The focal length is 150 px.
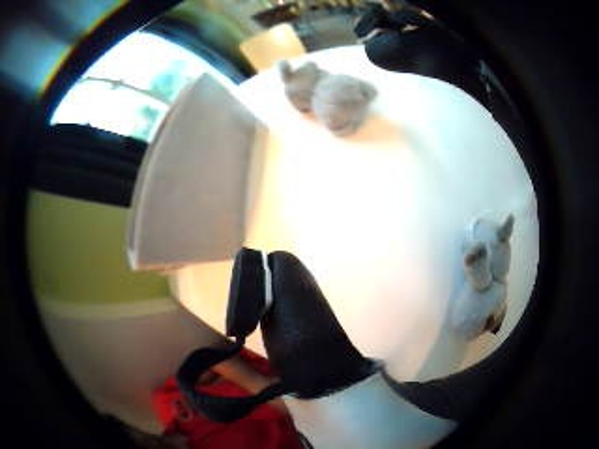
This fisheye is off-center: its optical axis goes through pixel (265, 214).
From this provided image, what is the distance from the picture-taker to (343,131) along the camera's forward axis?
186mm

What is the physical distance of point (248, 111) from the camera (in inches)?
10.41

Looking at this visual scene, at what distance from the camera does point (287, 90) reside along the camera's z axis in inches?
7.82

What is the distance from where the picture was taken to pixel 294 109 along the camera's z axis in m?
0.252

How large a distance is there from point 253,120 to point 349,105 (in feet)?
0.682

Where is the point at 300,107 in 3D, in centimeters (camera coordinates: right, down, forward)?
(6.2, -19.4, 22.0)

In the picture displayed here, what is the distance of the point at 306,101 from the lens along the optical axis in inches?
7.96

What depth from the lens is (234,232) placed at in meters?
0.245

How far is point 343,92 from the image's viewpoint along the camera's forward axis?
119 mm

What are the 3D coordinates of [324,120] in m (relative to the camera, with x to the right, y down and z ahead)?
(0.084, -0.134, 0.174)

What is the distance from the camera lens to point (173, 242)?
6.32 inches

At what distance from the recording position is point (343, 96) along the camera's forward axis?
12.3 cm

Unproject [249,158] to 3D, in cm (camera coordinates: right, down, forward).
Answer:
(-3.2, -11.3, 27.6)
